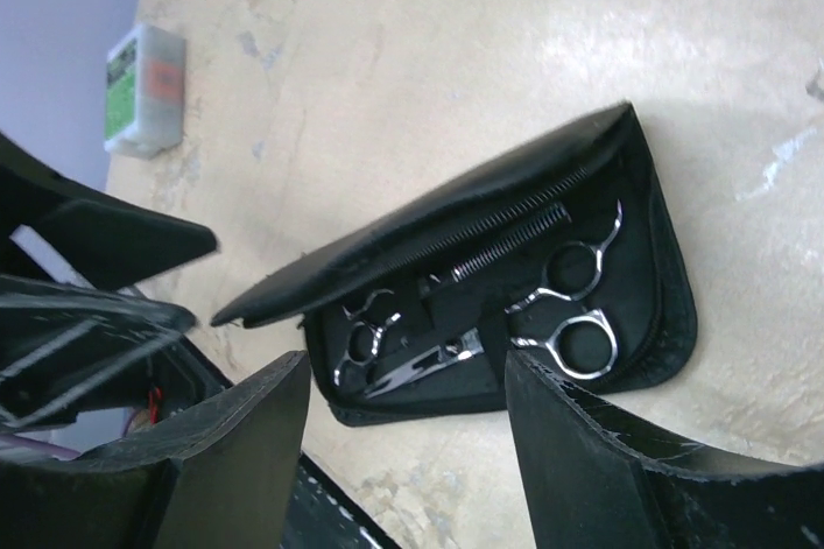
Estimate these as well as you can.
Query: If the gripper moves 6 centimetres in the direction it points, is it still short of the scissors @ (363, 326), or not?
a) No
b) Yes
Result: b
Query: Sideways move to line up with the scissors @ (363, 326), please.
a) 2.6 centimetres to the left
b) 2.6 centimetres to the right
Result: a
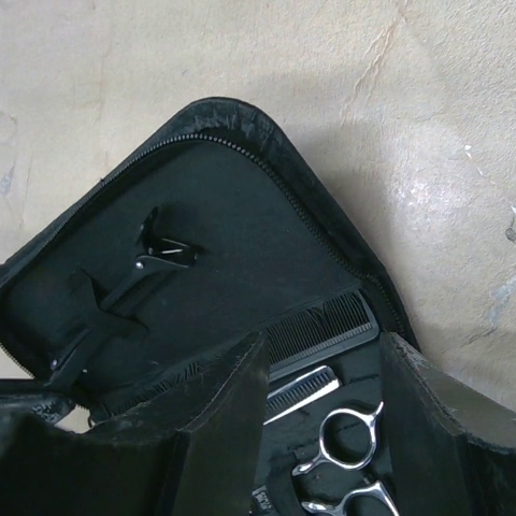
Query: Sideways move to line up with the scissors @ (374, 489), please.
Result: 2.0 centimetres to the right
